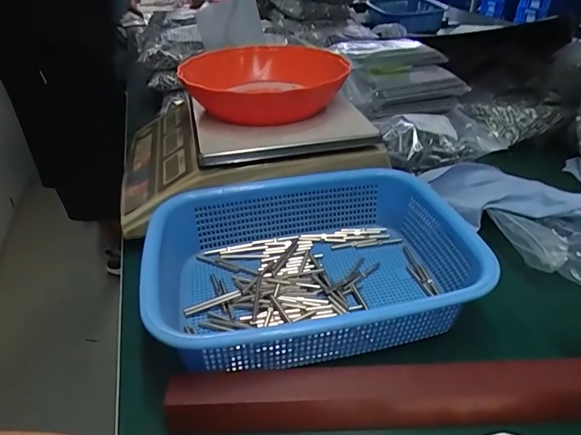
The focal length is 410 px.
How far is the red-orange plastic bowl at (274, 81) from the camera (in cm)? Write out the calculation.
Opposite edges: (176, 74), (351, 70)
Actual size ~ 22.5 cm
Apparent size = sqrt((351 - 176)**2 + (74 - 70)**2) = 175 px
Depth = focal length * actual size / apparent size = 410 * 22.5 / 175 = 52.7 cm
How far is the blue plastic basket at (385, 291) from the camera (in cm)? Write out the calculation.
Opposite edges: (140, 304), (496, 257)
Actual size ~ 34.1 cm
Apparent size = sqrt((496 - 140)**2 + (304 - 257)**2) = 359 px
Depth = focal length * actual size / apparent size = 410 * 34.1 / 359 = 38.9 cm
